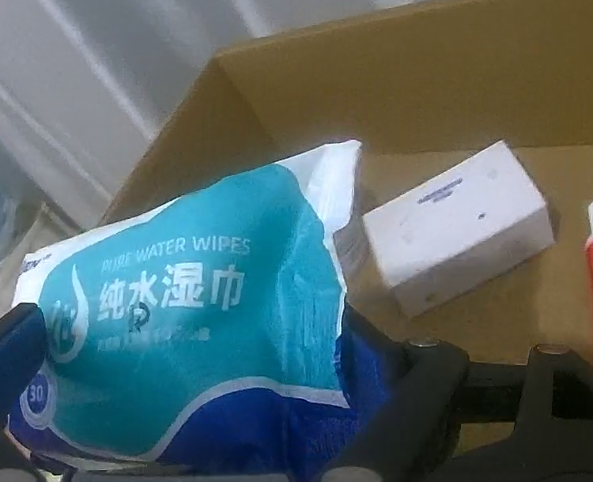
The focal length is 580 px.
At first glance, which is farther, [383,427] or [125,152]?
[125,152]

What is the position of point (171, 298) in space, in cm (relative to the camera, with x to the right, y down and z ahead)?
(-2.4, 1.2, 11.3)

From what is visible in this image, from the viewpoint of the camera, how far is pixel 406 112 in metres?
0.404

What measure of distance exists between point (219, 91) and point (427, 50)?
0.176 m

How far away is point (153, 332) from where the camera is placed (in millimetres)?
112

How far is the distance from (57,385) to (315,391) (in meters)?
0.057

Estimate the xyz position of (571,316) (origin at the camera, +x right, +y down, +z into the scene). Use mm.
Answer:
(149, 44, 285)

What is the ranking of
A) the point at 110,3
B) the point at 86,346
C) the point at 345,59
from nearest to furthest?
the point at 86,346 < the point at 345,59 < the point at 110,3

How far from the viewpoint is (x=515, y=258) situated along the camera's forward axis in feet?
1.023

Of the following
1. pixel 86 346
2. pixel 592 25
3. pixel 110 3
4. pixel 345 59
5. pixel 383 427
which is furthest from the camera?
pixel 110 3

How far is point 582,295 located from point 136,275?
258 millimetres

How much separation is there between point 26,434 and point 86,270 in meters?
0.044

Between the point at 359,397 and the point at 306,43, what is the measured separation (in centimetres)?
32.6

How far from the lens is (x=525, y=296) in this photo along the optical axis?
0.307 metres

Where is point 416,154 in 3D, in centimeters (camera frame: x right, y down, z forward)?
(9.2, -6.3, 42.8)

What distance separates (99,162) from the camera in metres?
0.763

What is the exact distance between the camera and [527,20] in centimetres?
30.0

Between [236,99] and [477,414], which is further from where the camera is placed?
[236,99]

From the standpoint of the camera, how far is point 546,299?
29.9 centimetres

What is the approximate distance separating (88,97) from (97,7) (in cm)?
12.9

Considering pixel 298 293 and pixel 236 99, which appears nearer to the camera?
pixel 298 293

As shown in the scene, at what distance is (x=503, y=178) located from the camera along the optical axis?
30.4 cm

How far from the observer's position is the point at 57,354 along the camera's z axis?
0.120 metres
